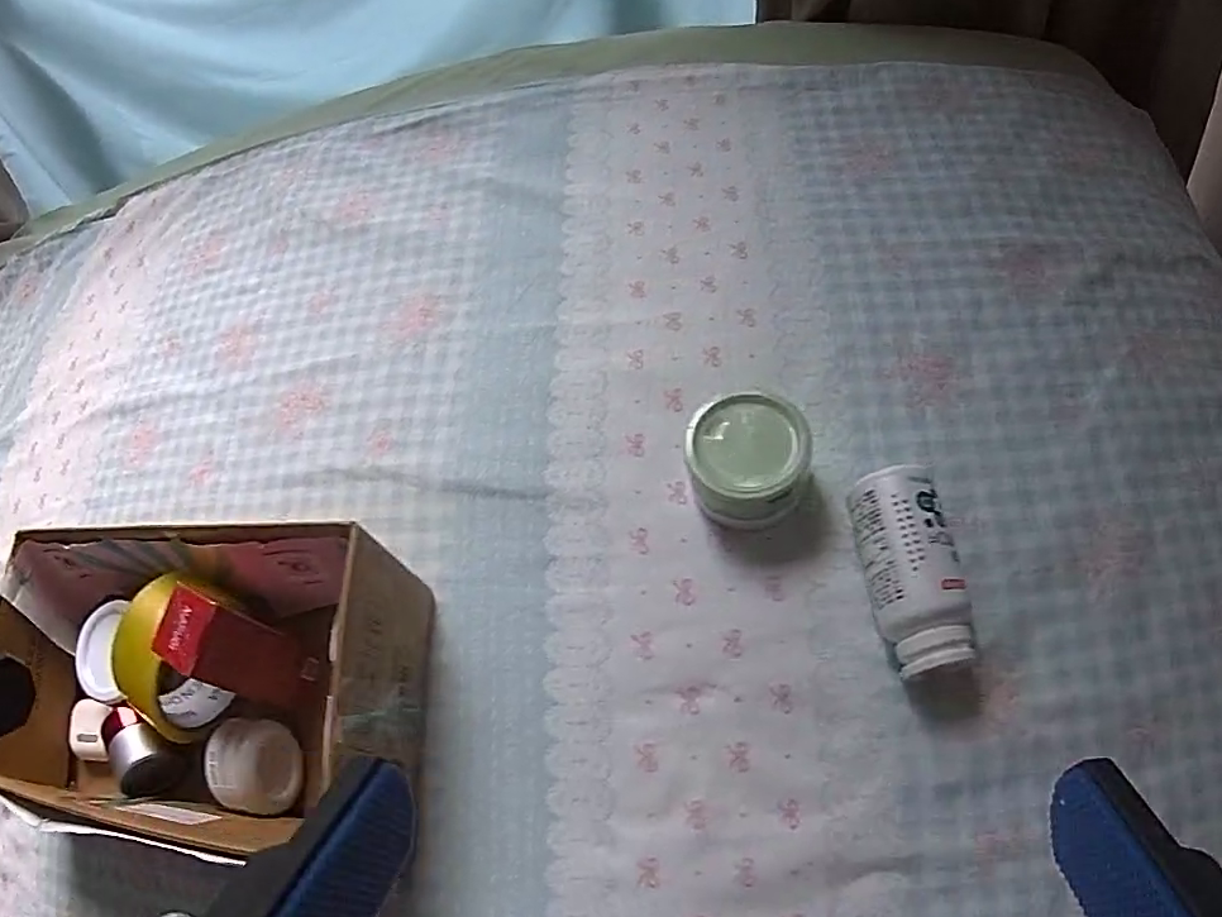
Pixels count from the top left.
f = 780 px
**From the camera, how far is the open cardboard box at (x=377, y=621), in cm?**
roughly 35.6 centimeters

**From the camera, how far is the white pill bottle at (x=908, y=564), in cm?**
roughly 37.5 centimeters

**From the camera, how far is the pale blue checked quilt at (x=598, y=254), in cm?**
roughly 51.9 centimeters

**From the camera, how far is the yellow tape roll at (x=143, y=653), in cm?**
roughly 33.6 centimeters

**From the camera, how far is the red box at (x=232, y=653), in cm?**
roughly 34.2 centimeters

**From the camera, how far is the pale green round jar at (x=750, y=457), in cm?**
roughly 41.1 centimeters

